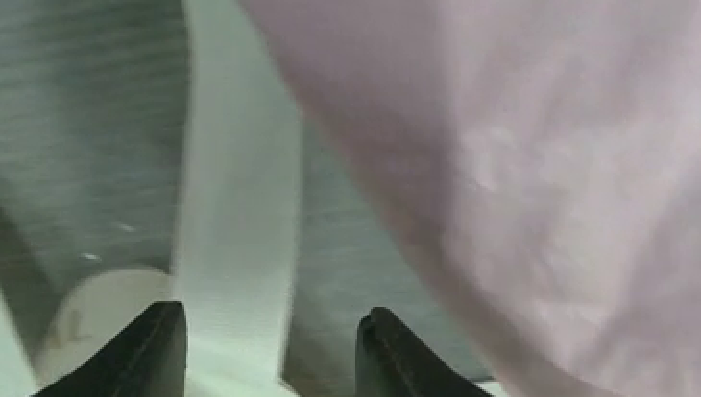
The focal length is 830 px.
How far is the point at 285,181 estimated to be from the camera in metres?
0.173

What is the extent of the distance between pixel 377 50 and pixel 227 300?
9.6 centimetres

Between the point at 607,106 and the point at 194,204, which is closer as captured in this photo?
the point at 607,106

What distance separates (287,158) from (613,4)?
0.086 meters

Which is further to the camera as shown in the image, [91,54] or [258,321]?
[258,321]

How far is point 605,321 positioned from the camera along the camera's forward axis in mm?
110

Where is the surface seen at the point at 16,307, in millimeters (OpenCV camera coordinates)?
(-78, 25, 187)

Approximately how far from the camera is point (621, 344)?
4.37 inches

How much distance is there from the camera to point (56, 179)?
0.556 feet

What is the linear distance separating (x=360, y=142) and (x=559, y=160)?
0.024 metres

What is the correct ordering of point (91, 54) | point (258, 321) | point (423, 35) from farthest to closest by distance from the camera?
point (258, 321)
point (91, 54)
point (423, 35)

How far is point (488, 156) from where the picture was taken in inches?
3.98

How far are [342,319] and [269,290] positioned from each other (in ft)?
0.079

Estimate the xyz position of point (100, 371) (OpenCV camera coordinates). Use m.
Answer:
(-0.033, 0.023, 0.106)

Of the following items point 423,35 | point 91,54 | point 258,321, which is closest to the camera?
point 423,35

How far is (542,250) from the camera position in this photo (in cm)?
10.7

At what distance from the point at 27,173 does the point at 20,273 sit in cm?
2.7

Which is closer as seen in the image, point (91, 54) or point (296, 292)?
point (91, 54)

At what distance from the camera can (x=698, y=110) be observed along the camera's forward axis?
3.98 inches

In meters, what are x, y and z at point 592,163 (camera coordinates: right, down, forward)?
(0.029, -0.004, 0.103)

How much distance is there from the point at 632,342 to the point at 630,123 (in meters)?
0.029

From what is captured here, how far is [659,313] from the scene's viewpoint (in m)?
0.109

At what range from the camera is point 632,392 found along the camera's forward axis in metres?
0.113
